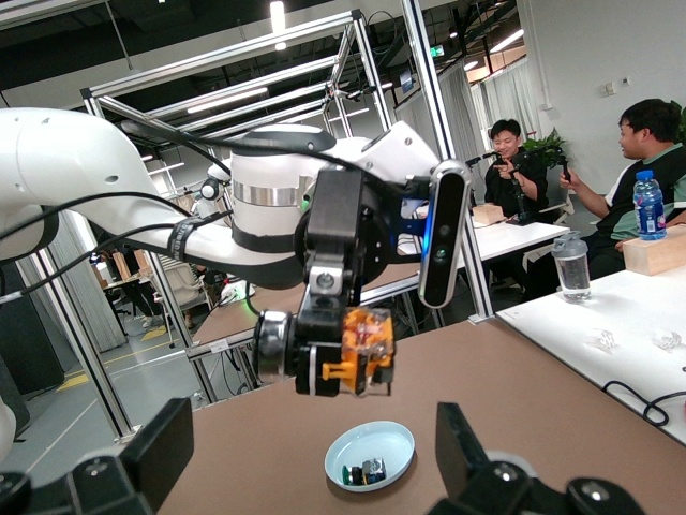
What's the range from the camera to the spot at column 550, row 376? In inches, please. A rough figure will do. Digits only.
36
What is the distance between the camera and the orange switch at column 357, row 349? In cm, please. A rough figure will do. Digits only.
28
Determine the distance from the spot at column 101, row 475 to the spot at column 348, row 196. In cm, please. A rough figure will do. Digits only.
24
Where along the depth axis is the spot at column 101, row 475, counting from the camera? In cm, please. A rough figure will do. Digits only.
10
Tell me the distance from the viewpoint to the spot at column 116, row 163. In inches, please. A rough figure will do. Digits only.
17
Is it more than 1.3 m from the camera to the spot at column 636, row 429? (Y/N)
N.
